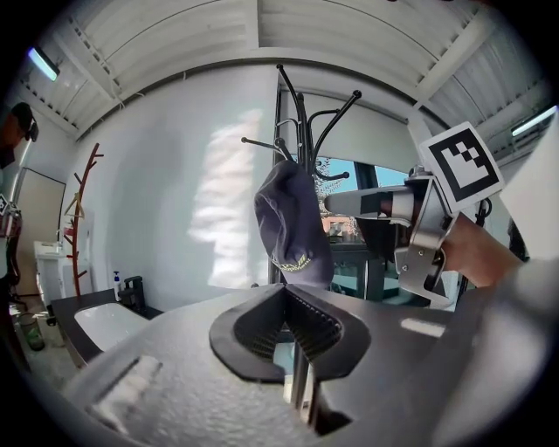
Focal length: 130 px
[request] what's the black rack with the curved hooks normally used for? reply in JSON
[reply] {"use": "hanging coats, hats and bags"}
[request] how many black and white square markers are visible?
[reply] Just one
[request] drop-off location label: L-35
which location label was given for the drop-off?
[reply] The drop-off location label is L-35.
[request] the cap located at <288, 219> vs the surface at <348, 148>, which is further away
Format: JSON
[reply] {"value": "surface at <348, 148>"}
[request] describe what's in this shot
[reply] A wrist or hand-held camera view looks past dark gripper jaws at a dark cap on a black coat rack, with a second gripper device carrying a square marker at the right, in a room with pale walls and large windows.
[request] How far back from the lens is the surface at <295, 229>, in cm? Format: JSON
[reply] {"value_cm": 21.0}
